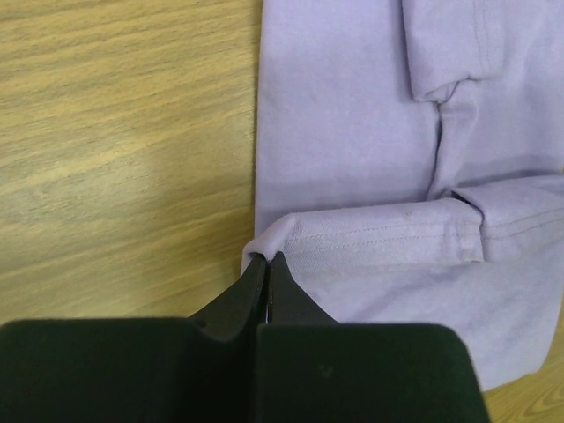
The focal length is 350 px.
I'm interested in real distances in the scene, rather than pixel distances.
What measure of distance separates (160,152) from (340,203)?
10.4cm

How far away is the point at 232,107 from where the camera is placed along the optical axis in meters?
0.181

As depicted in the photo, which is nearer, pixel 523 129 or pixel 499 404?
pixel 523 129

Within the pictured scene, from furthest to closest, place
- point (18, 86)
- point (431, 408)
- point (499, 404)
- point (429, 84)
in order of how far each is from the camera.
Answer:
point (499, 404) > point (429, 84) > point (18, 86) > point (431, 408)

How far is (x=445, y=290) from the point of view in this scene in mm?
232

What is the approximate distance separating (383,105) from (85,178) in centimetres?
16.6

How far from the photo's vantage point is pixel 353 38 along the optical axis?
0.620 ft

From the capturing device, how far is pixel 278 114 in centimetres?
18.5

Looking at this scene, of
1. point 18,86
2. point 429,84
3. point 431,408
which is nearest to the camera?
point 431,408

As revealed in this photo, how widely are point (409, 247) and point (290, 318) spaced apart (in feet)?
0.417

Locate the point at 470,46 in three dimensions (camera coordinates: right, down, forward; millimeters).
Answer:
(110, -101, 203)

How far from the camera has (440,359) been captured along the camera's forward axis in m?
0.031

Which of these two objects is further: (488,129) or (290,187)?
(488,129)

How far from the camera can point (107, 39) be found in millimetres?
159

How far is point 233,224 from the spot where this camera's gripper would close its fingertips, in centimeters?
5.0

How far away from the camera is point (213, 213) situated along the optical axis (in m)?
0.189

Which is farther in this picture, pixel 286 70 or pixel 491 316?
pixel 491 316

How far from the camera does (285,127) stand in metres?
0.188

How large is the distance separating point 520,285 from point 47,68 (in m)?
0.321

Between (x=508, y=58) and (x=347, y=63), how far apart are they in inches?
4.38

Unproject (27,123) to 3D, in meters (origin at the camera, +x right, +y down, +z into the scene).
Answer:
(-0.117, -0.042, 0.156)

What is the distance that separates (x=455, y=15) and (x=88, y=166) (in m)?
0.217

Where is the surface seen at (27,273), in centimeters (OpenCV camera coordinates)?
(-12.6, 2.8, 16.7)

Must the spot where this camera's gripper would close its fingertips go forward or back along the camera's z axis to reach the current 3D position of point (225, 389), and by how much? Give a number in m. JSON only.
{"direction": "back", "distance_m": 0.095}

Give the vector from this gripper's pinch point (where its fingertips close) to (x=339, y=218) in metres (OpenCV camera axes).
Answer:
(0.034, -0.015, 0.026)

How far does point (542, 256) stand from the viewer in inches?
9.91

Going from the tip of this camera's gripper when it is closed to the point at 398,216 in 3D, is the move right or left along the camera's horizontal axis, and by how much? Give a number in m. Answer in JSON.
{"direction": "right", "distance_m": 0.067}
